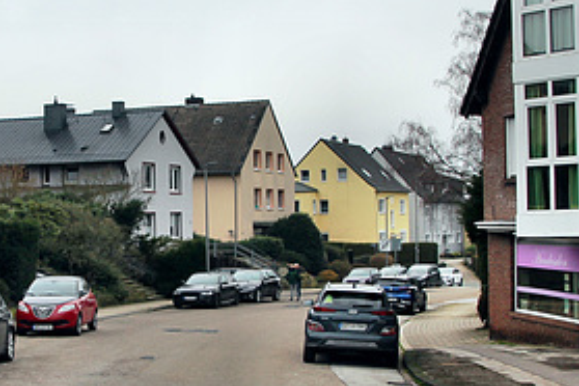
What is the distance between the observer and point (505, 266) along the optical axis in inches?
959

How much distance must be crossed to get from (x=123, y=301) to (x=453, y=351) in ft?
72.0

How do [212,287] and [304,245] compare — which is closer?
[212,287]

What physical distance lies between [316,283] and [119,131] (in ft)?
53.7

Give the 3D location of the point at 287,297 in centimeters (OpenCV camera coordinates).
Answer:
(-14, 514, 5070)

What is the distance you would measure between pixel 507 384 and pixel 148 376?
218 inches

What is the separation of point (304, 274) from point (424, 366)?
4652 cm

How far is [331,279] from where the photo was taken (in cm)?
6514

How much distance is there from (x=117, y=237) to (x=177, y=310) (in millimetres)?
5432

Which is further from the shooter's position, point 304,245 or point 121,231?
point 304,245

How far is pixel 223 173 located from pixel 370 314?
44.2 m

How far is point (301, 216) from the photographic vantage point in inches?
2651

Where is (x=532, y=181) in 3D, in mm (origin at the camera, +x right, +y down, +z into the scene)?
(4623, -214, 20592)

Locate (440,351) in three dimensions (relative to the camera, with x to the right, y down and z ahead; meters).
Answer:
(2.98, 3.17, 21.00)

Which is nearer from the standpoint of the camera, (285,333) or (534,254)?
(534,254)

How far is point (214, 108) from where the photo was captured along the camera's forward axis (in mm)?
68998

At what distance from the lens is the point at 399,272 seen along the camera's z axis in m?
43.8

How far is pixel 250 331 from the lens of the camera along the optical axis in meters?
27.8

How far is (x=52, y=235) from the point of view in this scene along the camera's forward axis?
3815 centimetres

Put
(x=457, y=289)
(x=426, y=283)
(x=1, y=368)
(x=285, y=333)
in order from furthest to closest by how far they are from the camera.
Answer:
1. (x=457, y=289)
2. (x=426, y=283)
3. (x=285, y=333)
4. (x=1, y=368)

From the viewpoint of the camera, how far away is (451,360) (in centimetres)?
1924

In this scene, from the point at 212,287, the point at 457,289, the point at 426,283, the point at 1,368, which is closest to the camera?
the point at 1,368

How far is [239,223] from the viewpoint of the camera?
209 ft
